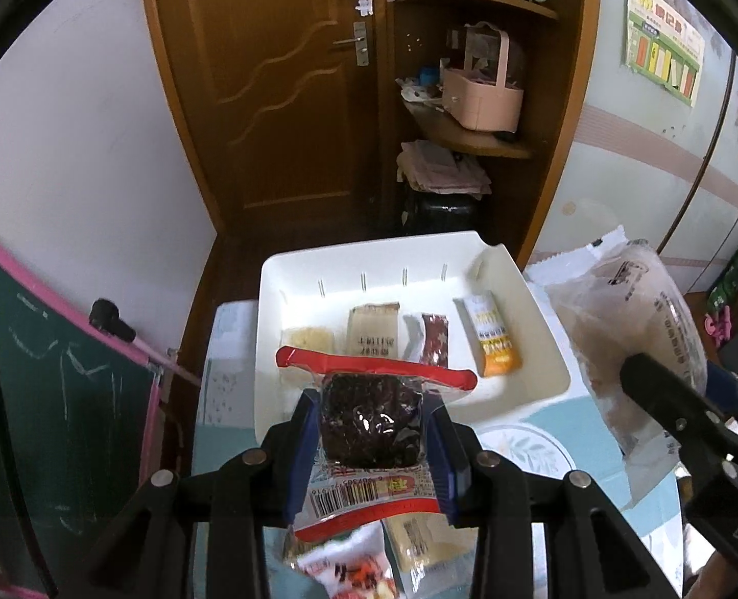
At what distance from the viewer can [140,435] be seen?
0.416 meters

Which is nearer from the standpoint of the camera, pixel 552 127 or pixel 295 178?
pixel 552 127

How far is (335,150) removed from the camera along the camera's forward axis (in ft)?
4.102

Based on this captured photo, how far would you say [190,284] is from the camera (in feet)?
3.944

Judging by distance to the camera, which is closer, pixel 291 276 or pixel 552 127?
pixel 291 276

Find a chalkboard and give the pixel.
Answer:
(36, 382)

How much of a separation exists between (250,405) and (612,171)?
104.1 cm

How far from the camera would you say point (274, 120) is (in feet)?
3.609

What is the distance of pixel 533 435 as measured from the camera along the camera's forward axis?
1.015 ft

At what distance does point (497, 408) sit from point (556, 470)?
4.42 inches

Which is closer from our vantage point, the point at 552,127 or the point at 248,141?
the point at 552,127

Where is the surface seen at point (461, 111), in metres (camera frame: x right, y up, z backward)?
(0.256, 0.525, -0.729)

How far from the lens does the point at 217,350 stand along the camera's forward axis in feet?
1.298

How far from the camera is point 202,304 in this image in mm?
1263

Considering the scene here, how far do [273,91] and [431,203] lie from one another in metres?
0.767

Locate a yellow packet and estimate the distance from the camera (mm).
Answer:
(419, 535), 230 mm

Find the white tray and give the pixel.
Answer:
(287, 276)

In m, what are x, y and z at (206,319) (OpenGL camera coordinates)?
(-0.712, -0.077, -1.241)

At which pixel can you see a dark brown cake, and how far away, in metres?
[369,418], 0.109 metres

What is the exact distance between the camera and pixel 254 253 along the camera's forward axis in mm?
1489

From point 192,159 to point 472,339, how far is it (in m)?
1.373
